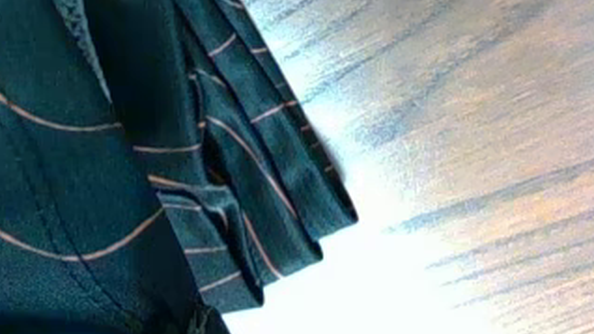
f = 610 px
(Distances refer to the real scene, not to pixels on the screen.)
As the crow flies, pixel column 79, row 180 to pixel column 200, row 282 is 4.8 centimetres.
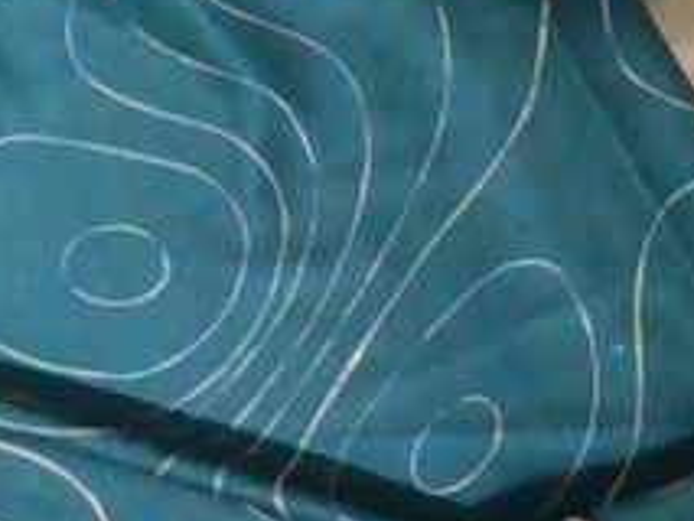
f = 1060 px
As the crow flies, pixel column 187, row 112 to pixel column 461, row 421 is 10.0 centimetres.
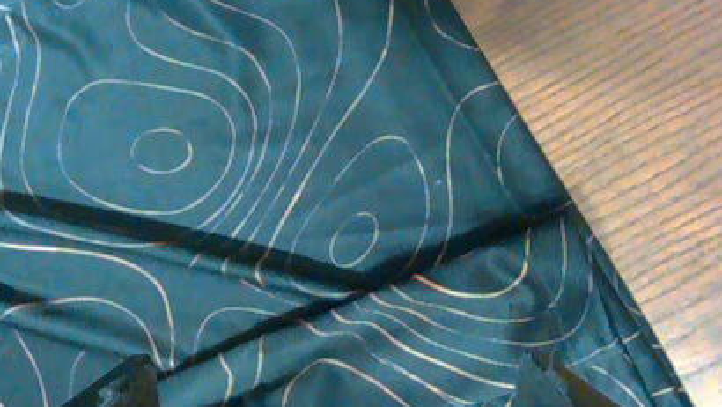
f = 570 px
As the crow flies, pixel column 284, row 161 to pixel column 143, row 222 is 7.2 centimetres.
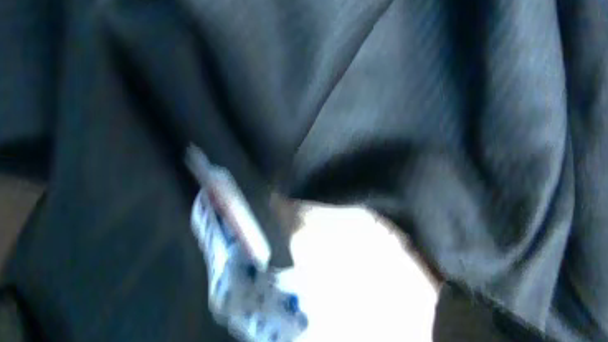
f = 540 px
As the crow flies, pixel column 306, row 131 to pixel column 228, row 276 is 3.1 centimetres.
